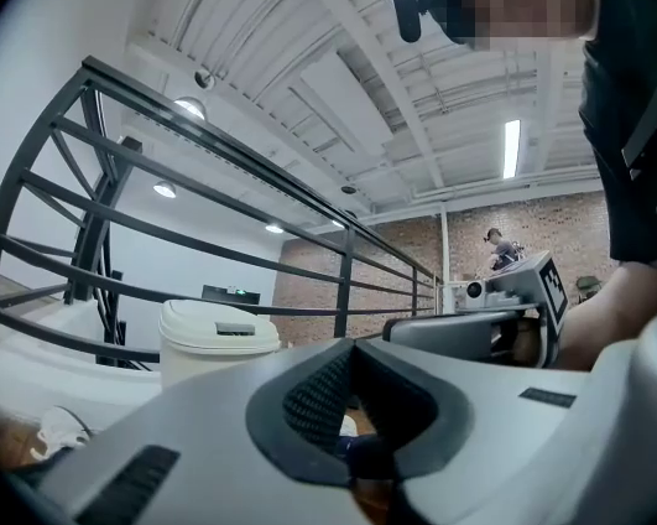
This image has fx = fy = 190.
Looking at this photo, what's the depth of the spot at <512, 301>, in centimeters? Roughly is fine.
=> Somewhere near 12 cm.
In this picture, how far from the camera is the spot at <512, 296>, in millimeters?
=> Somewhere near 122 mm.
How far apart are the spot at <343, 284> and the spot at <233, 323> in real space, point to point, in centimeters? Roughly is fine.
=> Looks like 94 cm.
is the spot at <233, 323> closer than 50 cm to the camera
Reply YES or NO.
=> YES
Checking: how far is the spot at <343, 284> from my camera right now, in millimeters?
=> It's roughly 1234 mm from the lens.
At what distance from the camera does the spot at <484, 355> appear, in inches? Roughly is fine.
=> 4 in from the camera.
